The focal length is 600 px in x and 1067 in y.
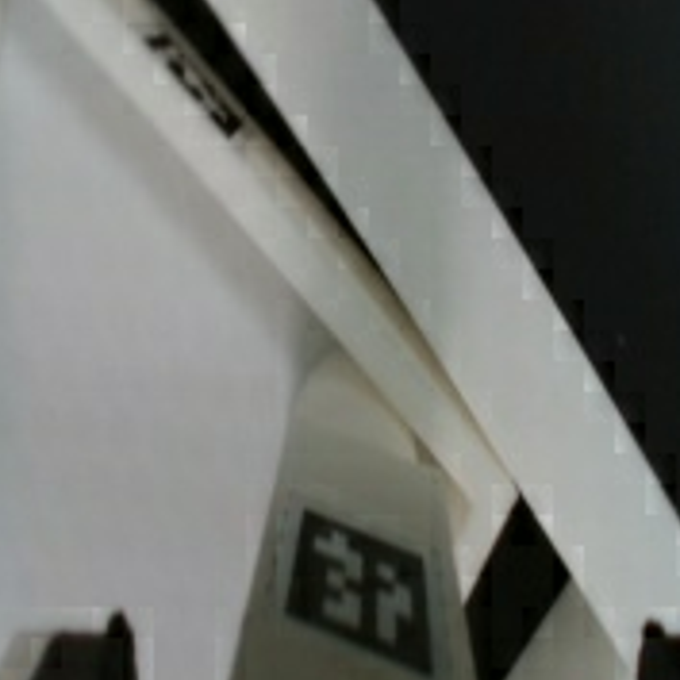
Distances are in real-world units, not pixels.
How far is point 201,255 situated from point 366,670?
8.4cm

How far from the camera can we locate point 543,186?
143mm

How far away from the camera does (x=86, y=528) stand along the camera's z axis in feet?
0.510

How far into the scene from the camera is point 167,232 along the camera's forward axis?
143mm

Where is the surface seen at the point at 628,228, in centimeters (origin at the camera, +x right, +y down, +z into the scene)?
(6.9, -1.5, 14.5)

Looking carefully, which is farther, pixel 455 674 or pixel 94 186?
pixel 94 186

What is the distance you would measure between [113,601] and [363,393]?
0.247 ft

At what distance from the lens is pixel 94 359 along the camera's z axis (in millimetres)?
148

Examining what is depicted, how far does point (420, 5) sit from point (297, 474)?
0.067 m

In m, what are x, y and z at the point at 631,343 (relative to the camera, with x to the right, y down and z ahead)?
(0.072, 0.001, 0.150)

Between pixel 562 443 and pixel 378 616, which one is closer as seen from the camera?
pixel 378 616

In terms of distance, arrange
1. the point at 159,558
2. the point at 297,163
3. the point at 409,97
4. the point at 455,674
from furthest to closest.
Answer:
the point at 159,558
the point at 297,163
the point at 409,97
the point at 455,674

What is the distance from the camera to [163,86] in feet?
0.363

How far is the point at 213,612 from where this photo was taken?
159 millimetres

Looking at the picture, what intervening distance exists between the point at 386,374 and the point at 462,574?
1.23 inches

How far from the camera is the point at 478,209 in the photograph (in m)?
0.117

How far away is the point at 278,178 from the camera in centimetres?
12.2

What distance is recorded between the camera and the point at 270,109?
135 millimetres

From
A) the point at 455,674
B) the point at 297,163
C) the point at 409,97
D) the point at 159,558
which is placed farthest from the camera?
the point at 159,558

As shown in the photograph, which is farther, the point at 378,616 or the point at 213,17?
the point at 213,17

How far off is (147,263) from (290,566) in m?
0.074

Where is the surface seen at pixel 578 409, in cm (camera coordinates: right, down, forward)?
(4.9, 0.8, 12.4)
